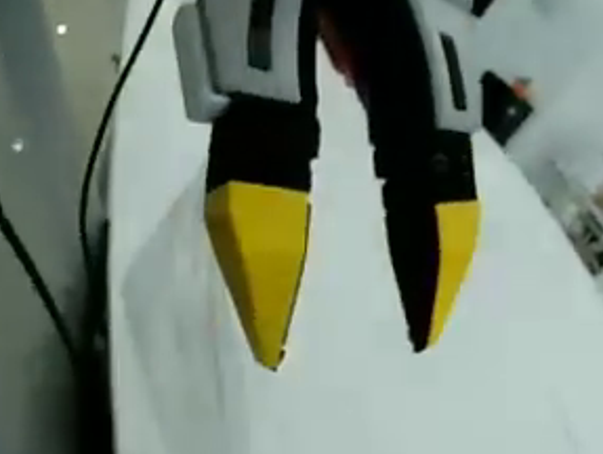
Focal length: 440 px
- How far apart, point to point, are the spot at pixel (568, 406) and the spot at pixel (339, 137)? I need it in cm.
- Approximately 54.4 cm.
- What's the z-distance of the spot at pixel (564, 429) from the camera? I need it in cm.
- Approximately 49.1 cm.
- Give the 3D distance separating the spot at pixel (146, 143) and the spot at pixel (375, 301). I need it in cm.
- Approximately 28.9 cm.
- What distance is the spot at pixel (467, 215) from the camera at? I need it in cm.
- Approximately 15.3 cm.
